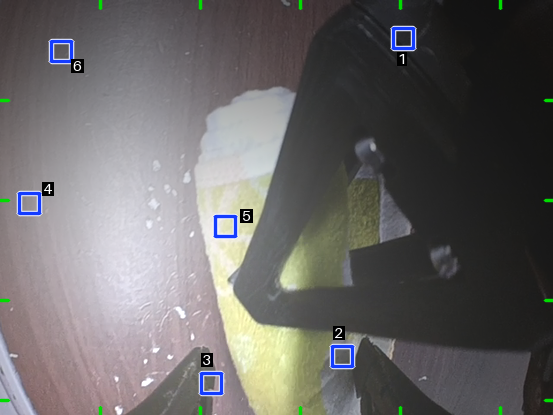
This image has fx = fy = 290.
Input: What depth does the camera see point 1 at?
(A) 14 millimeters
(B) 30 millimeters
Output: B
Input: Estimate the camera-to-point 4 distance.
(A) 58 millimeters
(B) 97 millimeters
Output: B
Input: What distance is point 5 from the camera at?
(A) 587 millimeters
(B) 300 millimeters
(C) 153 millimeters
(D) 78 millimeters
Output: D
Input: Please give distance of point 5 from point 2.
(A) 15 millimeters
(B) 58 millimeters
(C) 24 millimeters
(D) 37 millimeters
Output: B
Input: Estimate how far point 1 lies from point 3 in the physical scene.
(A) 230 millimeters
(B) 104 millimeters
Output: B
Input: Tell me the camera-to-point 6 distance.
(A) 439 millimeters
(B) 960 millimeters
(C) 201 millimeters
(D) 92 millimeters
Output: D
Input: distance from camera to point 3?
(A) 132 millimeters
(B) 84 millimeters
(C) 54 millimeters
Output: B
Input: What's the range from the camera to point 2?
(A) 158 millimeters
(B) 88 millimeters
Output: B
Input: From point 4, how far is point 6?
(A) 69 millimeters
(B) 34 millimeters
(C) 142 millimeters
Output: A
